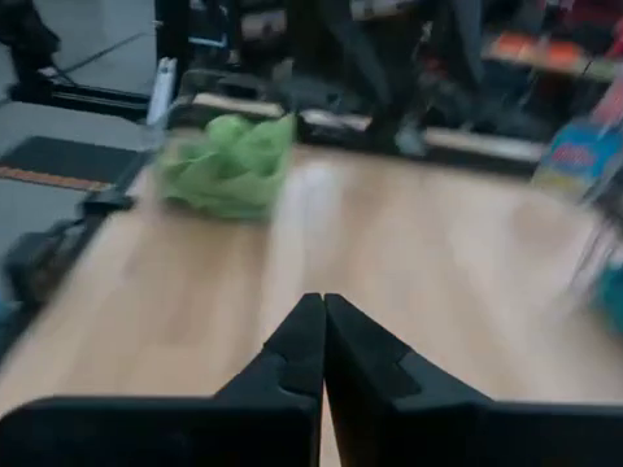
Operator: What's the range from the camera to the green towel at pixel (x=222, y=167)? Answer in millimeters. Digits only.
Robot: 466
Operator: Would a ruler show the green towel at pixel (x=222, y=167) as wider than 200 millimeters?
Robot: no
